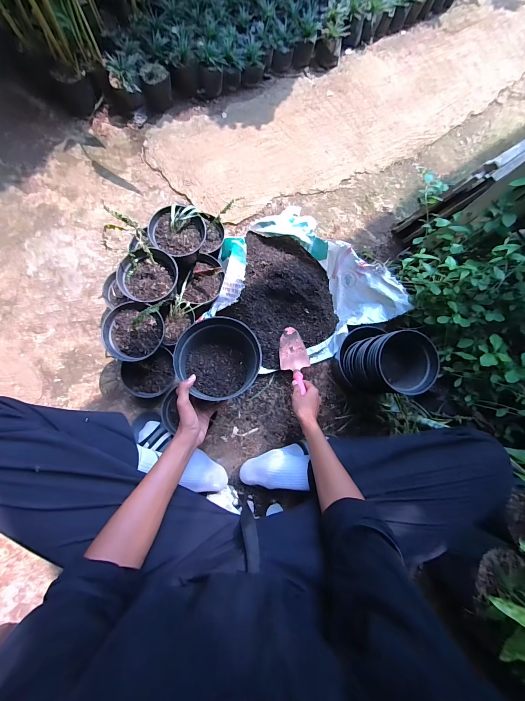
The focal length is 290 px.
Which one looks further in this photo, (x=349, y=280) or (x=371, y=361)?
(x=349, y=280)

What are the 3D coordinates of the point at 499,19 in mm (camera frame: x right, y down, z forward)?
(991, -1383, 1207)

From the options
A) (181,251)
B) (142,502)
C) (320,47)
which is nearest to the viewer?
(142,502)

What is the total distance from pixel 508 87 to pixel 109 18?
1473mm

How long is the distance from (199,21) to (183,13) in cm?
5.1

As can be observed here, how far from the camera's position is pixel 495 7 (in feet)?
3.976

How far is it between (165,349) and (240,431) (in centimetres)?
29.6

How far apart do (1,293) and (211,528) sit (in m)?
0.836

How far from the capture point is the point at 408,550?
1.487 feet

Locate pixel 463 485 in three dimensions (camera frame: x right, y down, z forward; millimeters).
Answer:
(335, 224, 481)

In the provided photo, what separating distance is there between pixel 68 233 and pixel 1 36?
26.11 inches

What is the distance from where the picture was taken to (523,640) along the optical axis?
517mm

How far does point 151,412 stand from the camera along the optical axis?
79.4cm

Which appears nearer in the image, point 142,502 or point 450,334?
point 142,502

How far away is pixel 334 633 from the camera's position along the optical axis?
0.940ft

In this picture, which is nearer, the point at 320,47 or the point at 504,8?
the point at 320,47

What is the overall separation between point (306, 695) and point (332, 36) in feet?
5.103

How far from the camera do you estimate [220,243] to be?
833 millimetres

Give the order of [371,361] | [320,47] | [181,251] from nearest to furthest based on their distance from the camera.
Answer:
[371,361]
[181,251]
[320,47]

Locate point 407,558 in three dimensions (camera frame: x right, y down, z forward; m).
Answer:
(0.228, 0.327, 0.453)

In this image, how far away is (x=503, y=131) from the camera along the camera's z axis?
3.686ft

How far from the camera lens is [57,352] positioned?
0.784 meters

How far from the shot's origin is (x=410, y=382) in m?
0.655
